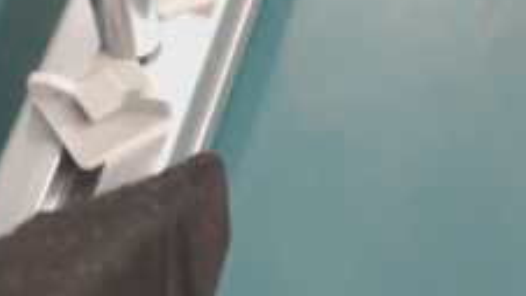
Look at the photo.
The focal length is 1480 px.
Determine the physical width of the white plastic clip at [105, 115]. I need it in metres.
0.020 m

